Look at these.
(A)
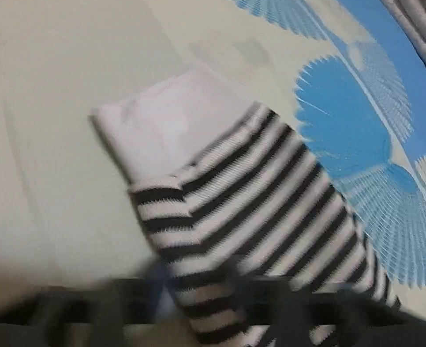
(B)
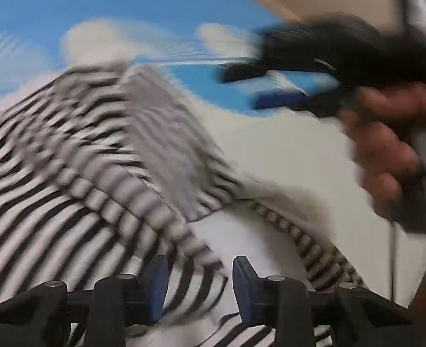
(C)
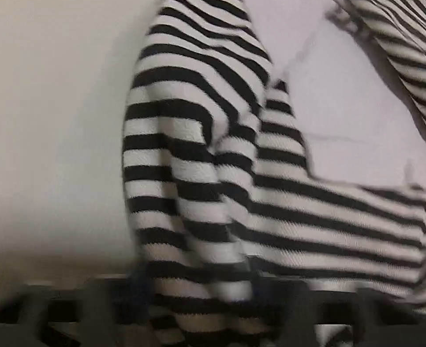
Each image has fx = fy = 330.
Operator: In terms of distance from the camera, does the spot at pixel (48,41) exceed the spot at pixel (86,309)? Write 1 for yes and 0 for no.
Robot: 1
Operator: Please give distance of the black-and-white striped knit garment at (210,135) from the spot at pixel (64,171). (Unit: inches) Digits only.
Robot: 3.2
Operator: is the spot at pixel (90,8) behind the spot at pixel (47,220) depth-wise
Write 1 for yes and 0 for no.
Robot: 1
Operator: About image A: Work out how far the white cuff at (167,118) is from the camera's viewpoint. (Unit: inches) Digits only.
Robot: 8.8
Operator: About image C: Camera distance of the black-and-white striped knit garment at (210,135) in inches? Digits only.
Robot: 5.9
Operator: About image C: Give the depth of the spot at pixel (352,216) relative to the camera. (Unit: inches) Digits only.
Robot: 7.7
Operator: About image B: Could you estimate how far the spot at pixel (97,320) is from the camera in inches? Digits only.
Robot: 2.9
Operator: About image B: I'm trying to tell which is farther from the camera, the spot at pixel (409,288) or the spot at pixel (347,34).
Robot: spot at pixel (409,288)
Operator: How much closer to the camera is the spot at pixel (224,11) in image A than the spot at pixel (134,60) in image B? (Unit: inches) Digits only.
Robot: 7.7
